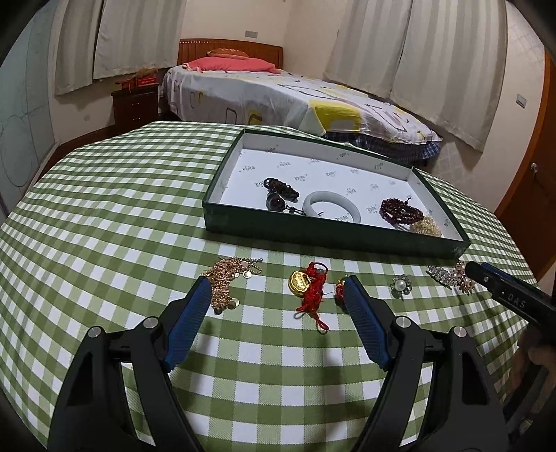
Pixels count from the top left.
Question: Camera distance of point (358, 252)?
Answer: ~20.7cm

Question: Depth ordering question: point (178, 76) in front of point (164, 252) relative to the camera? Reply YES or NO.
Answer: NO

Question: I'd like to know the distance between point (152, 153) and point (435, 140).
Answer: ~168.8cm

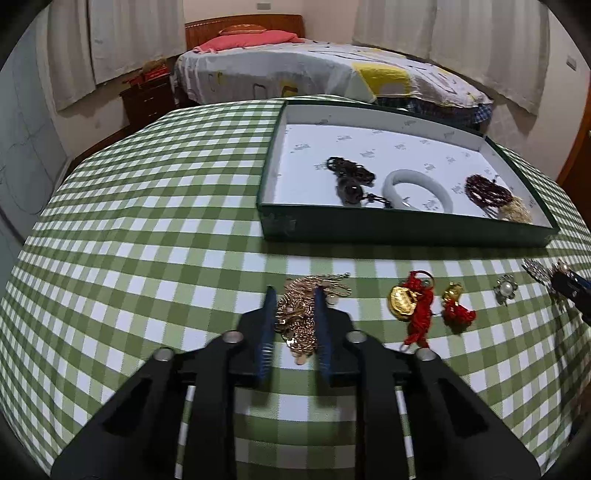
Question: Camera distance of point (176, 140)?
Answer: ~27.5cm

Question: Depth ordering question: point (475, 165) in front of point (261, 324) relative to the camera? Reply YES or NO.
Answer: NO

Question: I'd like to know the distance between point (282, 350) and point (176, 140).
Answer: ~30.9cm

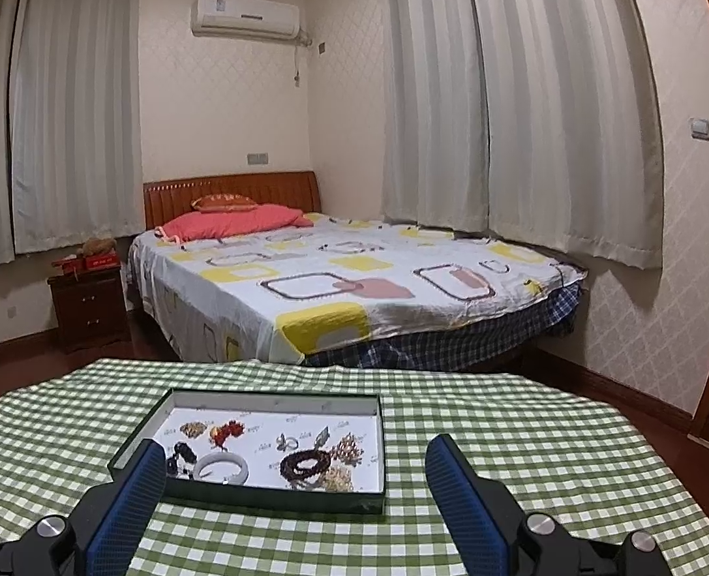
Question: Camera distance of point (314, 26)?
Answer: ~280.5cm

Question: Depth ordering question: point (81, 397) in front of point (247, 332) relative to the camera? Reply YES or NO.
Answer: YES

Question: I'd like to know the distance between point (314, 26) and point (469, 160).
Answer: ~197.3cm

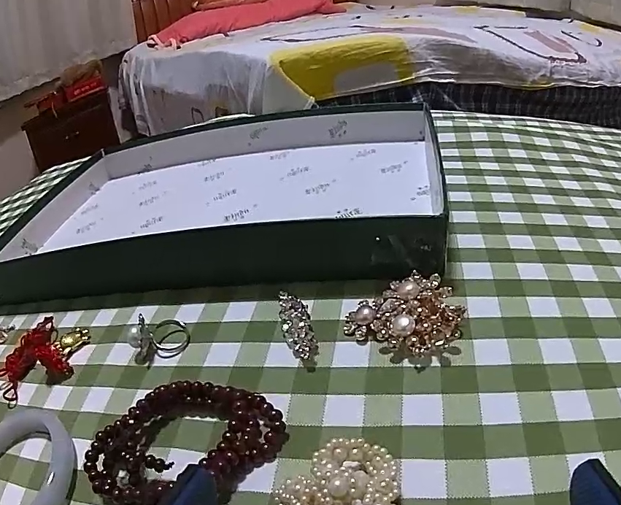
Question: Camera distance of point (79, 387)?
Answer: ~19.1cm

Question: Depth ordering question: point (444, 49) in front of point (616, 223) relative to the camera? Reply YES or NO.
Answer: NO

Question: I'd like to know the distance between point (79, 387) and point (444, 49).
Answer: ~70.7cm

